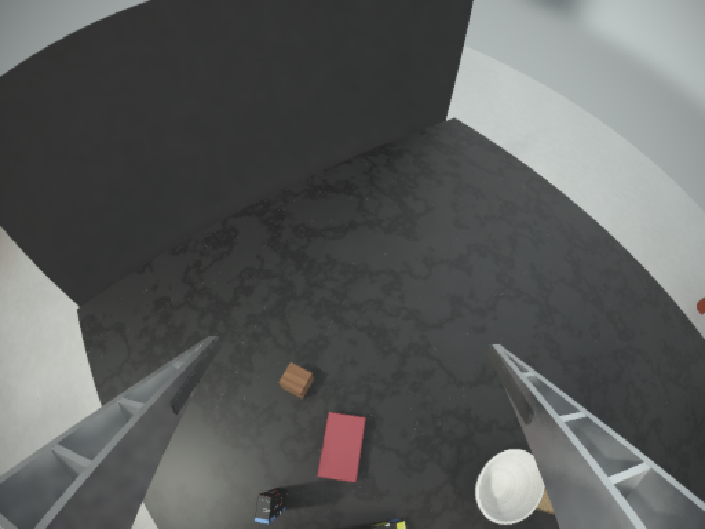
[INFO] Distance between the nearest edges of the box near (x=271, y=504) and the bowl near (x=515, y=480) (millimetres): 238
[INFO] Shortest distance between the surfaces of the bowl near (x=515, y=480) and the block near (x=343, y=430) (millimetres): 153
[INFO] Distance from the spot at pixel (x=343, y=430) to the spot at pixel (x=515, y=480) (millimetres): 262
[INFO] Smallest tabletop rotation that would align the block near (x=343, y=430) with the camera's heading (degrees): 5
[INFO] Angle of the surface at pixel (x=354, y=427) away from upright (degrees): 90
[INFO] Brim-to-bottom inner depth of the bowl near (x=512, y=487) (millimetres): 52
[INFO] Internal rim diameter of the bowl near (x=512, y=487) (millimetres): 97
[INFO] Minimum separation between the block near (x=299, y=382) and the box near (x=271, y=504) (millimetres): 133
